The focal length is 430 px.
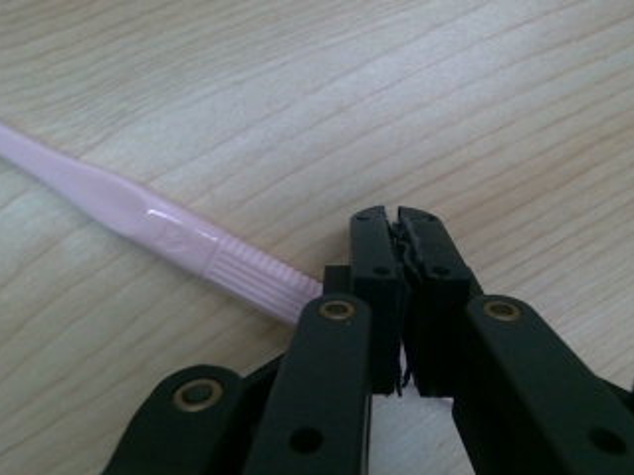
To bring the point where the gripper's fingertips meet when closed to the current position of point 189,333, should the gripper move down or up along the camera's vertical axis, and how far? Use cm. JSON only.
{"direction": "down", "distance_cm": 2.1}

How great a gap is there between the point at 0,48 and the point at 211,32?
0.046 m

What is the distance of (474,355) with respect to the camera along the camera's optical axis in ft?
0.222

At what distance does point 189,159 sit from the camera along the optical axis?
106mm

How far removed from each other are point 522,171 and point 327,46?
63 mm

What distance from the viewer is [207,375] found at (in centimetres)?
6.3

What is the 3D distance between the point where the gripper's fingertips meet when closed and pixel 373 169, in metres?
0.020

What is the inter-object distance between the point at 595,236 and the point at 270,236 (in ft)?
0.304

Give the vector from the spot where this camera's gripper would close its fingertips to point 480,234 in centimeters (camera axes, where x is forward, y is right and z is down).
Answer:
(0.4, 2.6, -0.3)

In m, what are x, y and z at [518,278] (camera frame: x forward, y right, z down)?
(0.116, 0.056, 0.011)

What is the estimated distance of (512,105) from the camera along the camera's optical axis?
11.6cm

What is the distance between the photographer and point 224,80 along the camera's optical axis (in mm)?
107

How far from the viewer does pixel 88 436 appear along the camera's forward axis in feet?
0.339

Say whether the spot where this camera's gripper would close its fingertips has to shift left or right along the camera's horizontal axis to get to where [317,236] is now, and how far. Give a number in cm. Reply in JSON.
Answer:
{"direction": "left", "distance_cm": 1.8}

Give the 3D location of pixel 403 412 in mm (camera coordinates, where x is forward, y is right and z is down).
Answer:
(112, 23, 46)

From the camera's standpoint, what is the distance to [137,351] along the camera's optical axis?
10.4cm

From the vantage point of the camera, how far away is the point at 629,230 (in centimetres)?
12.0

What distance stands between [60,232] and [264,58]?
6.3cm

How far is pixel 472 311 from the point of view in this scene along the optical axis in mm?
71

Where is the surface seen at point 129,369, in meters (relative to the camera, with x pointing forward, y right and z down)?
(0.104, -0.044, 0.031)

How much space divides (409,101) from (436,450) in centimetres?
9.3

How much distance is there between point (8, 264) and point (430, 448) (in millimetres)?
112
